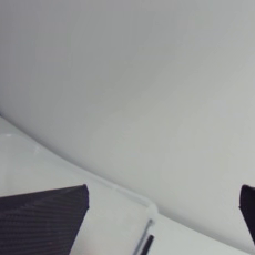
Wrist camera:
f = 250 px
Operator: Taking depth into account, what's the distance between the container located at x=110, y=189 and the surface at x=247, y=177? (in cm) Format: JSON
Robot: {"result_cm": 31.4}
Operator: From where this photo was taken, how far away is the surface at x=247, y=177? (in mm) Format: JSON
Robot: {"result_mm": 489}
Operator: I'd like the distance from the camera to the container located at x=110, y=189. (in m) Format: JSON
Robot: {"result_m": 0.351}
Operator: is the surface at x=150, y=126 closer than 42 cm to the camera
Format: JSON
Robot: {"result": false}
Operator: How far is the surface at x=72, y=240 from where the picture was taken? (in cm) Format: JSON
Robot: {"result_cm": 8.8}
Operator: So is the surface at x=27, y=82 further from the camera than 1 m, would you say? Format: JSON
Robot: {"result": false}
